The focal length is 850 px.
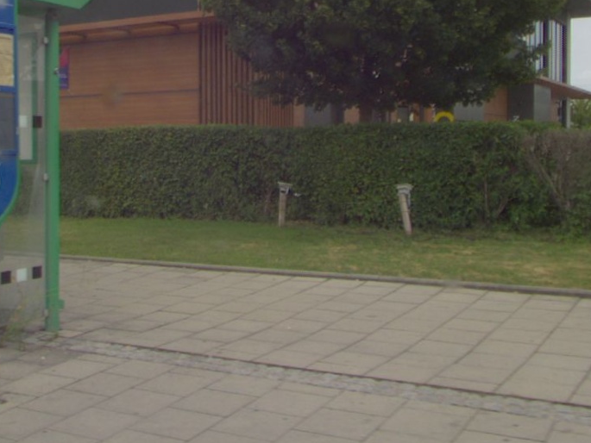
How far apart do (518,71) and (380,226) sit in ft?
9.55

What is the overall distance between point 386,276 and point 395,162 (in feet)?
11.8

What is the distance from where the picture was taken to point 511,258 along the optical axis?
8755mm

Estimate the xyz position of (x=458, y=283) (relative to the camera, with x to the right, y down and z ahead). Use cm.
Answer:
(135, 50, 742)

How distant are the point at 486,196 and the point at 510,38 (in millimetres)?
1983

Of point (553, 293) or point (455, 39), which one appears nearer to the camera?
point (553, 293)

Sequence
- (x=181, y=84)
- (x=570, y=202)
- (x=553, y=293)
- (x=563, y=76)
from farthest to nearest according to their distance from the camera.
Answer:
(x=563, y=76), (x=181, y=84), (x=570, y=202), (x=553, y=293)

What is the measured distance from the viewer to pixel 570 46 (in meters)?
51.6

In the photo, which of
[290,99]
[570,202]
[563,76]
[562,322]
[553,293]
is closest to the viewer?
[562,322]

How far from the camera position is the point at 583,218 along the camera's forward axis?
10.4 m

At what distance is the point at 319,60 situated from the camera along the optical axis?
36.4 feet

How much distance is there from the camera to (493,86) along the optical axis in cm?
1203

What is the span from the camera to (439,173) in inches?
433

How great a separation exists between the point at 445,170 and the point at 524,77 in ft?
7.59

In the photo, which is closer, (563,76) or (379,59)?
(379,59)

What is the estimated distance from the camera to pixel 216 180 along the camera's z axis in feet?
41.5

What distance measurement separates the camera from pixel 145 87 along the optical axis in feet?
66.9

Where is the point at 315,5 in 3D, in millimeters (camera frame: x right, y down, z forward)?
(273, -2931, 11904)

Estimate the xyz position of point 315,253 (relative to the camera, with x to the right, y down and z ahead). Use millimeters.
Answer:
(188, 321, 9096)

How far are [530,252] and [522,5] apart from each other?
341 cm

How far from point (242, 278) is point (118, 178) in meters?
5.92

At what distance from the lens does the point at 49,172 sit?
228 inches
